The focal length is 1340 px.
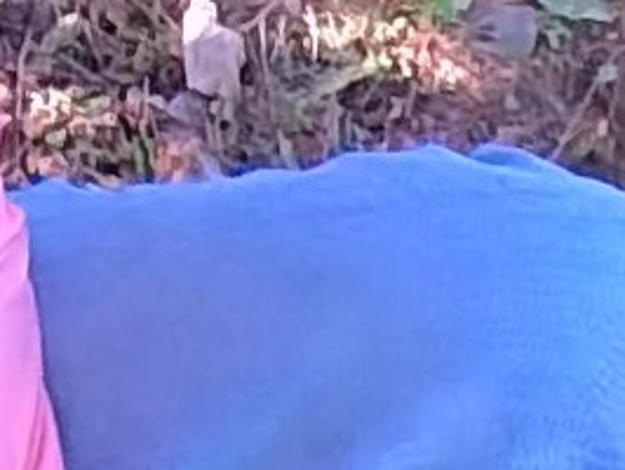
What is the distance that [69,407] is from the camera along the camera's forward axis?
1.332 feet

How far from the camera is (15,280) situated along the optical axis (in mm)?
410

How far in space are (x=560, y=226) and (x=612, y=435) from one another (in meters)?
0.06

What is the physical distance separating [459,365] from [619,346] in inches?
1.64

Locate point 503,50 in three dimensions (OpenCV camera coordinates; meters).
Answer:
(0.142, -0.137, 0.997)

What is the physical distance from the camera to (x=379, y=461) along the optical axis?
0.36m

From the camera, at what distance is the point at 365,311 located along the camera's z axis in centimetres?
37.1

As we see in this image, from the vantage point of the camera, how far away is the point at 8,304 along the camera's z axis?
40.5 cm

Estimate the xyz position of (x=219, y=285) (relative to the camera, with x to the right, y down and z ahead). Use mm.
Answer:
(-28, 15, 397)

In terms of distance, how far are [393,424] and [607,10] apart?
2.328ft

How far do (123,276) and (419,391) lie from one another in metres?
0.11

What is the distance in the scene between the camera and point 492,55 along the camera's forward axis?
3.261 ft

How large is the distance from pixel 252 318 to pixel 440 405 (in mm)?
63

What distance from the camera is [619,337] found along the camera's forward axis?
35.3 centimetres

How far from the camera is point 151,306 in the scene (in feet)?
1.33

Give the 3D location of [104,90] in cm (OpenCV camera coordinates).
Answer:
(-14.8, -10.3, 94.6)

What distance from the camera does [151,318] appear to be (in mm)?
404

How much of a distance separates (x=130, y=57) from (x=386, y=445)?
63.9cm
